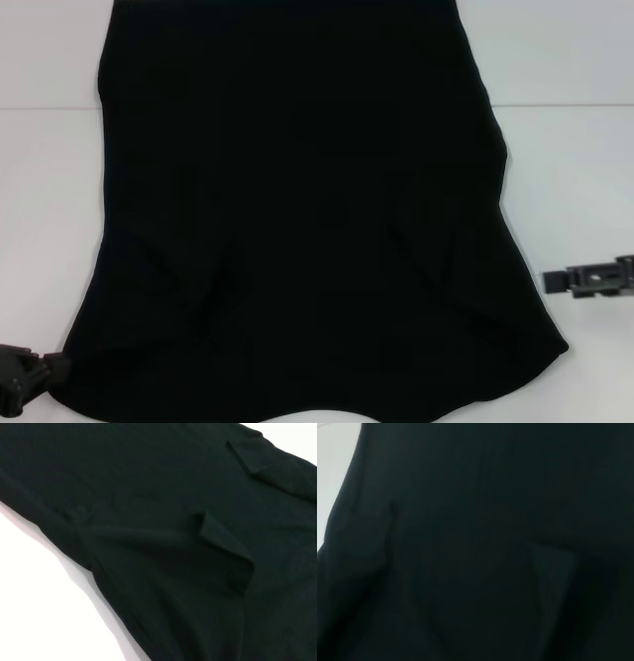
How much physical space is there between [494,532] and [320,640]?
8.57 inches

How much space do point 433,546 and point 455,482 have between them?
66 millimetres

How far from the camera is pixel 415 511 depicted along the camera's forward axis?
49.4 centimetres

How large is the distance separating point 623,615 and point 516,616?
8.0cm

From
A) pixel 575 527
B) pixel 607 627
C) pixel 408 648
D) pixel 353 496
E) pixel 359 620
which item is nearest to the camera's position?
pixel 607 627

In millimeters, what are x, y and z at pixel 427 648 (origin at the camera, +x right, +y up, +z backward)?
(-38, -85, -397)

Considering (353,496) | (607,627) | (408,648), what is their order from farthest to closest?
(353,496)
(408,648)
(607,627)

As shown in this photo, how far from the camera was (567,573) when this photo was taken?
1.094ft

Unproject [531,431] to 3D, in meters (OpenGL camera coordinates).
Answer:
(0.047, 0.094, -0.425)

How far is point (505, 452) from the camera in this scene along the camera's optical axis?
17.26 inches

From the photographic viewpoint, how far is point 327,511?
24.96 inches

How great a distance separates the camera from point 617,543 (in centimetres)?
32.1

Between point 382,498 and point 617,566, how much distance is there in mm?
309

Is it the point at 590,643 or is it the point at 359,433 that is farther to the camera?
the point at 359,433

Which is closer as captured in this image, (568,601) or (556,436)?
(568,601)

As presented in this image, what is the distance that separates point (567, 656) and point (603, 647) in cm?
2.4

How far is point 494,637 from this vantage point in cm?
35.6

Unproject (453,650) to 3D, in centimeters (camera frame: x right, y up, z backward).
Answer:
(-1.7, -8.2, -37.8)

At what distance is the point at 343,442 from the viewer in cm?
70.1

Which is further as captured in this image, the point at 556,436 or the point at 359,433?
the point at 359,433

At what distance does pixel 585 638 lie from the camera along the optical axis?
0.304 metres

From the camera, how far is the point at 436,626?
15.81 inches

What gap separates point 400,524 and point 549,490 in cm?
17.9
